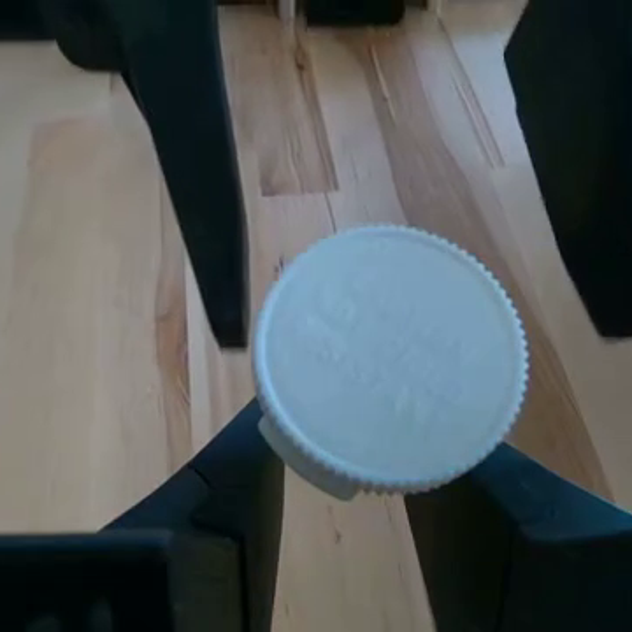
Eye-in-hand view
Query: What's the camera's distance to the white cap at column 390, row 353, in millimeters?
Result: 59 mm
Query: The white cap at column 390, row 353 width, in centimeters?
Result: 2.8 cm
